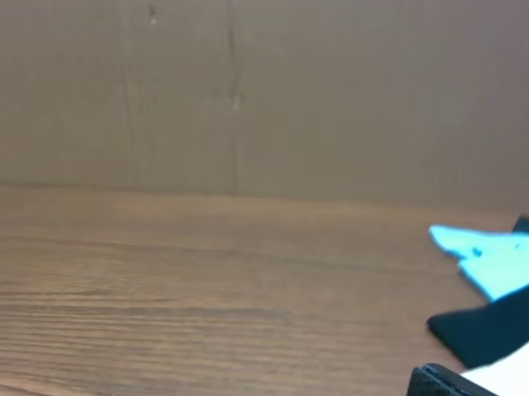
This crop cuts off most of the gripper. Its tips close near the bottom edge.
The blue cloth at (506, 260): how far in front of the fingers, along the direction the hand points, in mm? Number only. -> 304
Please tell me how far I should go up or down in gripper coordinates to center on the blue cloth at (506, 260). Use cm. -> down by 14
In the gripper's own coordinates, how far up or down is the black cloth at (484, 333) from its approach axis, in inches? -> down by 6
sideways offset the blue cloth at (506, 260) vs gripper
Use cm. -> right by 30
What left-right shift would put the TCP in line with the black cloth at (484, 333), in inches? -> right by 9
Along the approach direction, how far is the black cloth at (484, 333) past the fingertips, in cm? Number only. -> 21
